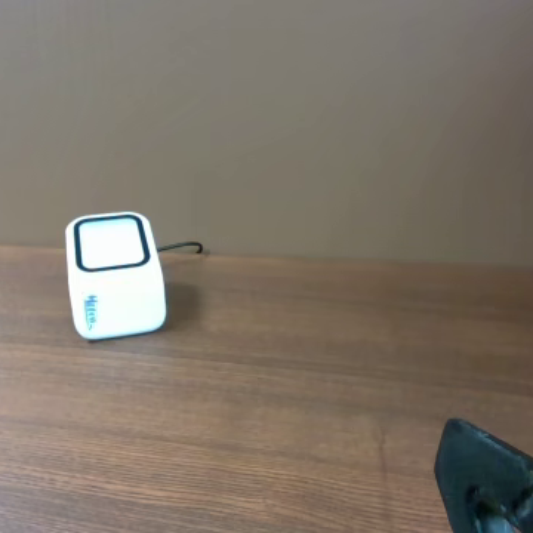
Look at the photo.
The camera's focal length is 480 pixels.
**Question:** Do you know how far the fingertips are from the white scanner near (116, 279)? Round it.
**Answer:** 0.38 m.

